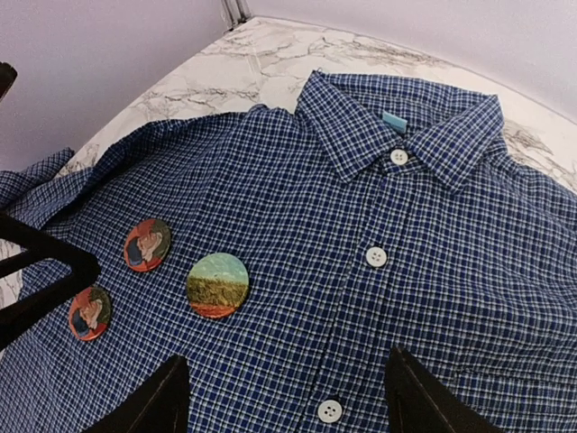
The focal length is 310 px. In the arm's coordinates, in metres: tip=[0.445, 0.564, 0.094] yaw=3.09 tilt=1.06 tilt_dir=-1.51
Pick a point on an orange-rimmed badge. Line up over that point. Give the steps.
Orange-rimmed badge: pixel (147, 244)
Going straight down, the gripper lands at: (309, 381)
Error right in the image ≈ -0.117 m
Error up in the image ≈ 0.097 m
Image right, in the arm's axes = (cos(yaw), sin(yaw)) = (cos(3.09), sin(3.09)) = (-0.999, 0.052)
Image up, in the arm's axes = (-sin(yaw), cos(yaw)) = (-0.052, -0.999)
Move = error right × image right + error up × image up = -0.117 × (-0.999, 0.052) + 0.097 × (-0.052, -0.999) = (0.112, -0.103) m
Goal = tip + move = (0.445, 0.564) + (0.112, -0.103) = (0.557, 0.461) m
Distance to move = √(0.112² + (-0.103)²) = 0.152 m
Lined up before moving (within 0.02 m)? 0.152 ≥ 0.02, so no
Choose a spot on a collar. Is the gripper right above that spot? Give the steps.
Collar: pixel (453, 124)
Going straight down, the gripper lands at: (309, 381)
Error right in the image ≈ 0.119 m
Error up in the image ≈ 0.152 m
Image right, in the arm's axes = (cos(yaw), sin(yaw)) = (cos(3.09), sin(3.09)) = (-0.999, 0.052)
Image up, in the arm's axes = (-sin(yaw), cos(yaw)) = (-0.052, -0.999)
Move = error right × image right + error up × image up = 0.119 × (-0.999, 0.052) + 0.152 × (-0.052, -0.999) = (-0.127, -0.146) m
Goal = tip + move = (0.445, 0.564) + (-0.127, -0.146) = (0.318, 0.418) m
Distance to move = √((-0.127)² + (-0.146)²) = 0.194 m
Lined up (within 0.02 m)? 0.194 ≥ 0.02, so no
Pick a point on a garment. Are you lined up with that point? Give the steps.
Garment: pixel (281, 189)
Going straight down, the gripper lands at: (309, 381)
Error right in the image ≈ -0.013 m
Error up in the image ≈ 0.131 m
Image right, in the arm's axes = (cos(yaw), sin(yaw)) = (cos(3.09), sin(3.09)) = (-0.999, 0.052)
Image up, in the arm's axes = (-sin(yaw), cos(yaw)) = (-0.052, -0.999)
Move = error right × image right + error up × image up = -0.013 × (-0.999, 0.052) + 0.131 × (-0.052, -0.999) = (0.006, -0.132) m
Goal = tip + move = (0.445, 0.564) + (0.006, -0.132) = (0.451, 0.432) m
Distance to move = √(0.006² + (-0.132)²) = 0.132 m
Lined up (within 0.02 m)? 0.132 ≥ 0.02, so no
